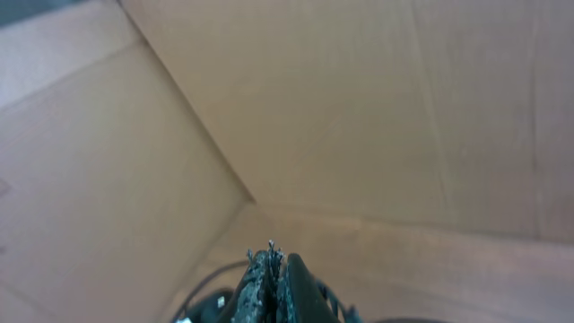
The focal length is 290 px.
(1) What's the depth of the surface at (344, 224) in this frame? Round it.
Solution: I'd estimate 83 cm.
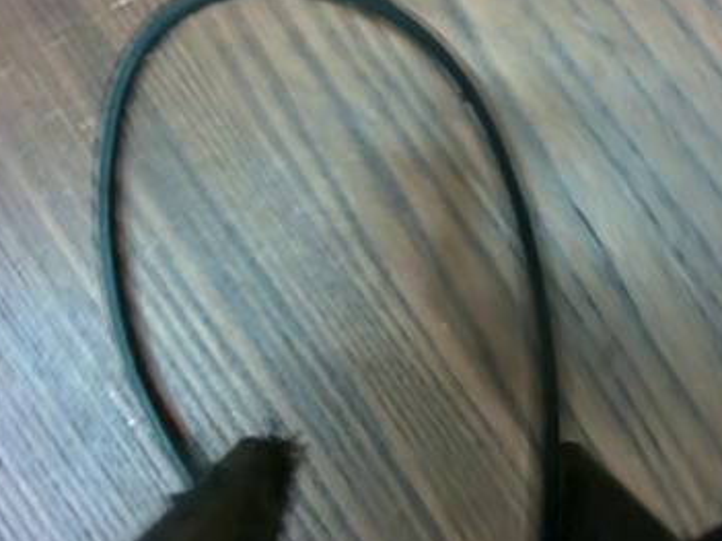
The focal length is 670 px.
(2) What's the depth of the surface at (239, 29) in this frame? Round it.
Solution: I'd estimate 14 cm.
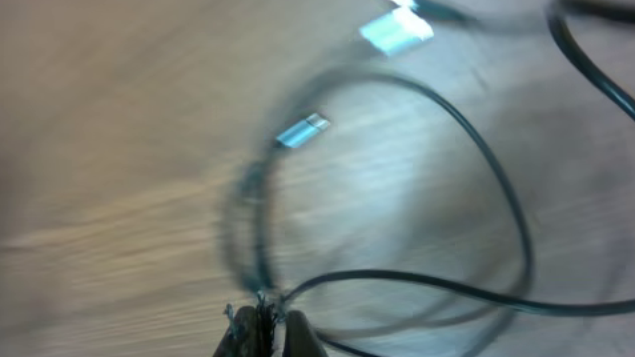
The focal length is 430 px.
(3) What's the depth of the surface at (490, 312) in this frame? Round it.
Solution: I'd estimate 26 cm.
